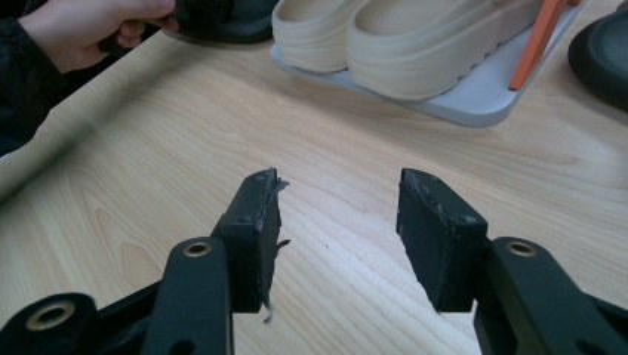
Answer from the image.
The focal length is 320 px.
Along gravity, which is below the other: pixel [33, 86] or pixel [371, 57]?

Pixel [371, 57].

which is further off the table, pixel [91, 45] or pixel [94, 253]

Pixel [91, 45].

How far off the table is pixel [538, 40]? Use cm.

About 4.0 cm.

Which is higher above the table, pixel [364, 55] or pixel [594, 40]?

Pixel [364, 55].

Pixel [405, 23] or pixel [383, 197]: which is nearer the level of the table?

Pixel [383, 197].

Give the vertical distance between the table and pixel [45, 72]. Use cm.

About 8.0 cm.

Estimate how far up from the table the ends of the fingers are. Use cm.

About 9.2 cm.

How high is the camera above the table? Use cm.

About 18.4 cm.

